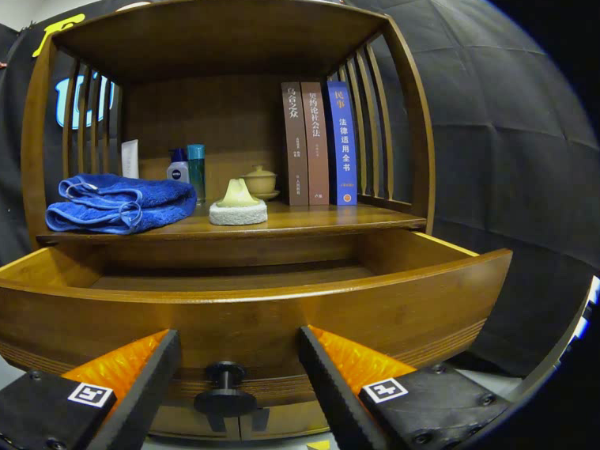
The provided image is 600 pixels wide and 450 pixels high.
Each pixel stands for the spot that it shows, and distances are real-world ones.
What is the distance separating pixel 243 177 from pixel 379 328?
0.441 meters

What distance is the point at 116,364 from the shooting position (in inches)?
2.99

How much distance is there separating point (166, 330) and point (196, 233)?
15.9 cm

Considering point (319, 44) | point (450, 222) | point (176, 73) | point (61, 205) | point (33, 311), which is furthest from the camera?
point (450, 222)

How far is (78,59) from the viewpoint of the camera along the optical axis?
23.5cm

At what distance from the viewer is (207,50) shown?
0.374 metres

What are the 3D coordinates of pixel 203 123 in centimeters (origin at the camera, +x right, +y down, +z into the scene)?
(-21.5, -27.8, 53.9)

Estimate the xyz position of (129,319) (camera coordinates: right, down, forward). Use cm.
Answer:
(-9.2, 6.2, 11.3)

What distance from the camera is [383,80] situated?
0.884 metres

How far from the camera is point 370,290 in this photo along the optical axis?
14.6cm

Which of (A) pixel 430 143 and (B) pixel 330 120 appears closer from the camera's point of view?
(A) pixel 430 143

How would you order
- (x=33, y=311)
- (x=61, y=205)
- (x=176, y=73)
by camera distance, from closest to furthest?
(x=33, y=311) → (x=61, y=205) → (x=176, y=73)

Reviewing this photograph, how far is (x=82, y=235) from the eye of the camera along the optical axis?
0.222 meters

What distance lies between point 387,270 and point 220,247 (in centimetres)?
28.3

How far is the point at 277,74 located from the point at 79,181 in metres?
0.537

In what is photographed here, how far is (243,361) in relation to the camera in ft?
0.442

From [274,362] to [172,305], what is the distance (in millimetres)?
76

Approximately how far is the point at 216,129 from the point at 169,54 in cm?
23.7

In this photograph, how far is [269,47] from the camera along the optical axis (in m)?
0.401

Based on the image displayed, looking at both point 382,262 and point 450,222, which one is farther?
point 450,222

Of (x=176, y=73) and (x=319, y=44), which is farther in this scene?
(x=176, y=73)

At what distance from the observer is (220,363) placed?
12.9 centimetres

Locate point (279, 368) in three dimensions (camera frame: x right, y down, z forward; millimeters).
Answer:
(-7, 105, 142)
